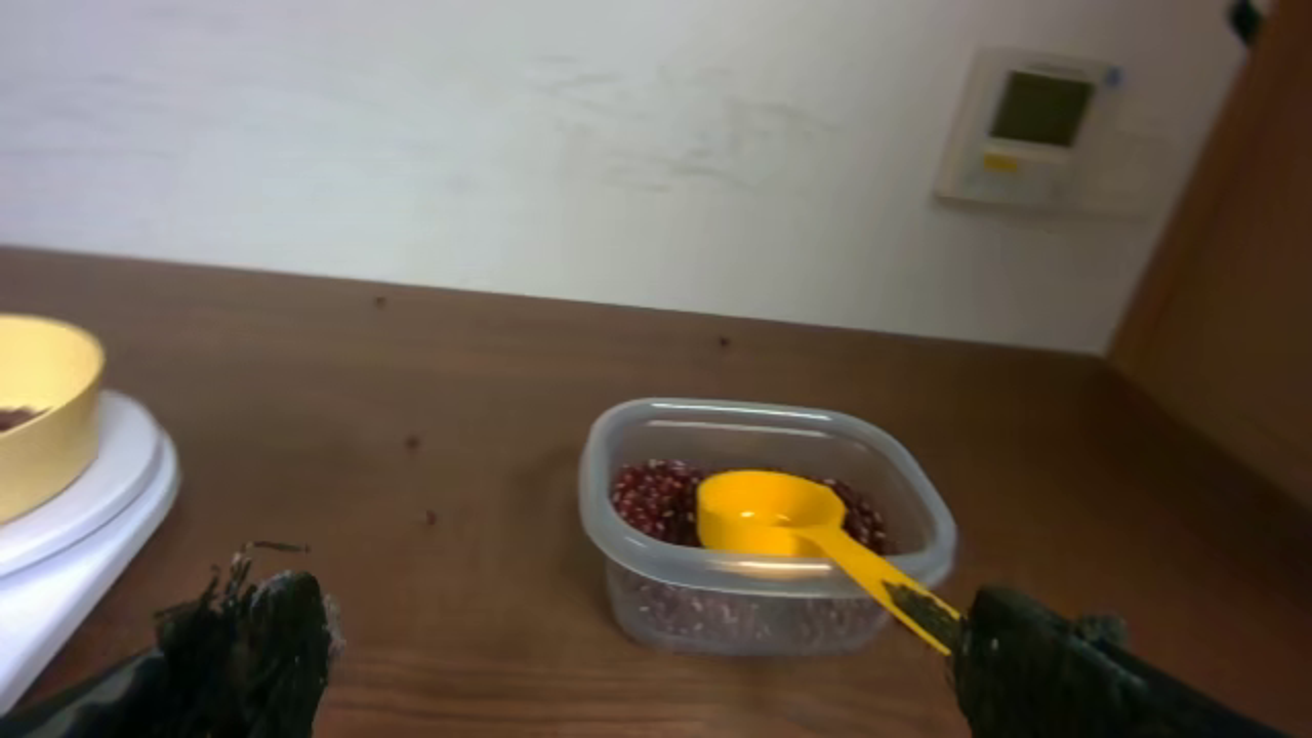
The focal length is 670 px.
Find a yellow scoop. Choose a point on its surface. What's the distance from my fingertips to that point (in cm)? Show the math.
Where the fingertips would meet: at (648, 612), depth ≈ 9.5 cm
Yellow scoop: at (749, 495), depth ≈ 31.9 cm
Ahead = object depth - fingertip depth = 31.9 - 9.5 = 22.4 cm
Right of the fingertips ≈ 4.8 cm
Down from the fingertips ≈ 2.6 cm
Straight-line distance = √(ahead² + right² + down²) = √(22.4² + 4.8² + 2.6²) = 23.1 cm
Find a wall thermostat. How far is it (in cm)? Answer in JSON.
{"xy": [1032, 119], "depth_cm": 57.0}
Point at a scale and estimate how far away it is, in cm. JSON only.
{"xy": [70, 544], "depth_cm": 27.0}
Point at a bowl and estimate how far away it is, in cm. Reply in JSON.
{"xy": [52, 357], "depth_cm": 30.8}
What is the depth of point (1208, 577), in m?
0.398
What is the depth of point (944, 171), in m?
0.587
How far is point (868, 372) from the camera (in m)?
0.581
